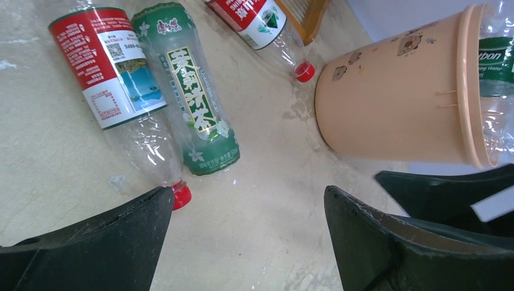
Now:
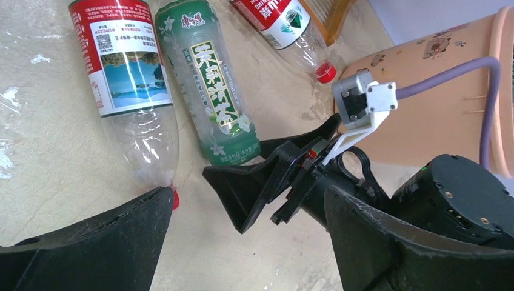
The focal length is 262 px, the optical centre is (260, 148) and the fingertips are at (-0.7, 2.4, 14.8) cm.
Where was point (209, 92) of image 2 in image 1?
[186, 98]
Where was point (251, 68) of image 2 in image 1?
[229, 69]
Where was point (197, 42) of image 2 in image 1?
[174, 48]
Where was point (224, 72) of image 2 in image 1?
[202, 78]
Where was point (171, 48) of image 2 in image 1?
[147, 53]
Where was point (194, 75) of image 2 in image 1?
[171, 81]
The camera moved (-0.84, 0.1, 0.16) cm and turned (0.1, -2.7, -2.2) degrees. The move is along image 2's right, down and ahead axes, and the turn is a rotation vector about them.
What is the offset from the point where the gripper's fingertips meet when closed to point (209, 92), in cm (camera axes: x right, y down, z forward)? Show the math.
Same point in image 1: (186, 98)
Lens distortion: small
Without the rotation = (186, 98) rotated by (-0.1, 2.7, 2.2) degrees = (201, 97)
Shift in x = 201 − 209 = -8 px, too small to triangulate
Depth ≈ 26.5 cm
Right of the camera = (x − centre x) × depth ÷ focal length = (209 − 260) × 26.5 ÷ 262 = -5.2 cm
Down from the camera = (y − centre y) × depth ÷ focal length = (92 − 148) × 26.5 ÷ 262 = -5.7 cm
From the fingertips = (right, down, depth) − fingertips = (-5.2, -5.7, 26.5) − (-0.7, 2.4, 14.8) = (-4.5, -8.1, 11.7) cm
Between the fingers? no
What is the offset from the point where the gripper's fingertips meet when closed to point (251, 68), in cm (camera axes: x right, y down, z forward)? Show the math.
Same point in image 1: (229, 69)
Lens distortion: small
Without the rotation = (229, 69) rotated by (-0.1, 2.7, 2.2) degrees = (244, 69)
Shift in x = 244 − 251 = -7 px, too small to triangulate
Depth ≈ 36.7 cm
Right of the camera = (x − centre x) × depth ÷ focal length = (251 − 260) × 36.7 ÷ 262 = -1.3 cm
Down from the camera = (y − centre y) × depth ÷ focal length = (68 − 148) × 36.7 ÷ 262 = -11.2 cm
From the fingertips = (right, down, depth) − fingertips = (-1.3, -11.2, 36.7) − (-0.7, 2.4, 14.8) = (-0.6, -13.6, 21.9) cm
Between the fingers? no
